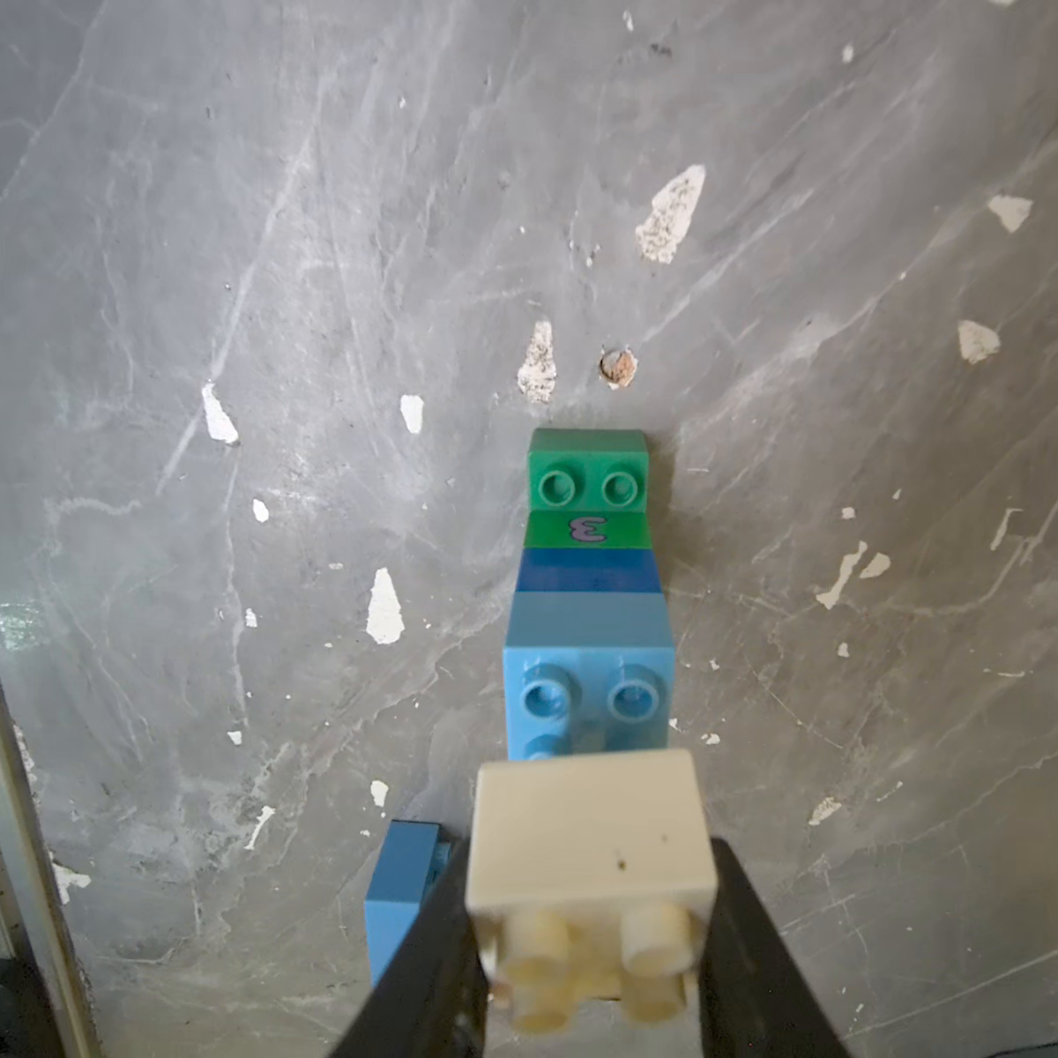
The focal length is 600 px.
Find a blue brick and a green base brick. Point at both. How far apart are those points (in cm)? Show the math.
Blue brick: at (591, 644), depth ≈ 11.1 cm
Green base brick: at (584, 465), depth ≈ 15.7 cm
Gap in the image plane ≈ 3.6 cm
Depth gap = 15.7 - 11.1 = 4.6 cm
Distance = sqrt(gap in the image plane^2 + depth gap^2) = sqrt(3.6^2 + 4.6^2) = 5.8 cm
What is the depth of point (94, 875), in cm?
24.5
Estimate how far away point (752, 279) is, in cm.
15.7
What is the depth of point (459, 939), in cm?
7.3
